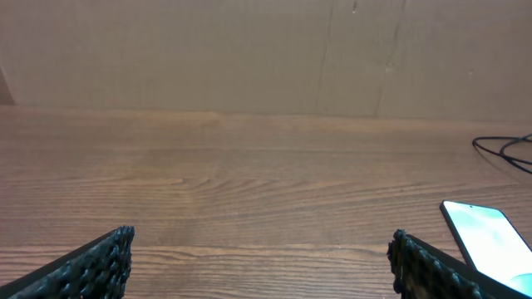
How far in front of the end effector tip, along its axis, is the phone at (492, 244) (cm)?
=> Around 15.8 centimeters.
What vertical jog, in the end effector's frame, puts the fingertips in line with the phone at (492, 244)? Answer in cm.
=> Down 16.1 centimeters.
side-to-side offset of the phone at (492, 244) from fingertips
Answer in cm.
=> Right 26.0 centimeters.
